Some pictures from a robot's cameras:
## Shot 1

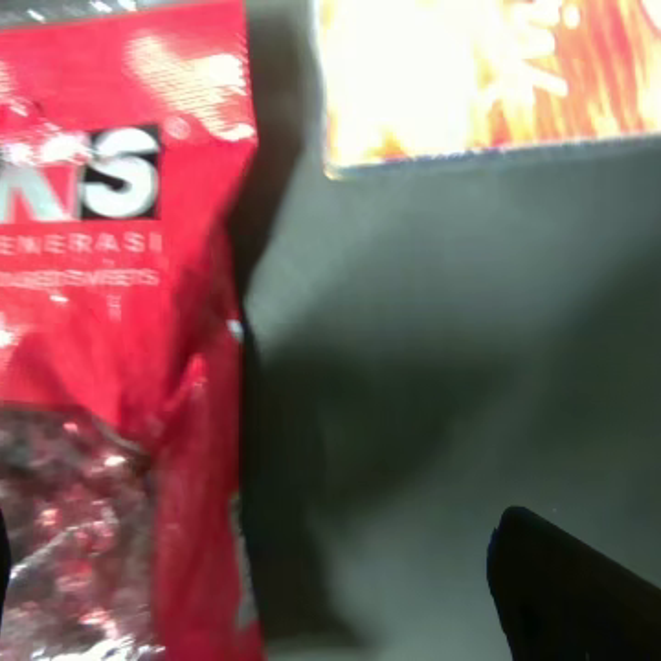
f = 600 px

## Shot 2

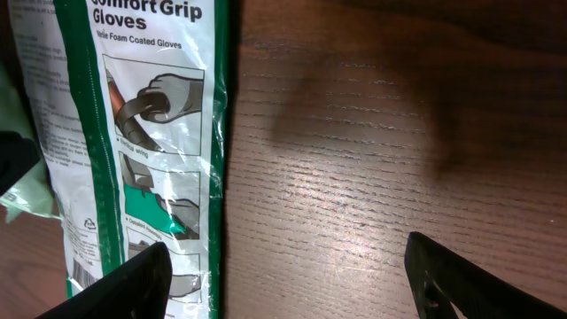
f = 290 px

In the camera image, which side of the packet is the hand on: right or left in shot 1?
Left
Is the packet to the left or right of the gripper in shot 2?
Left
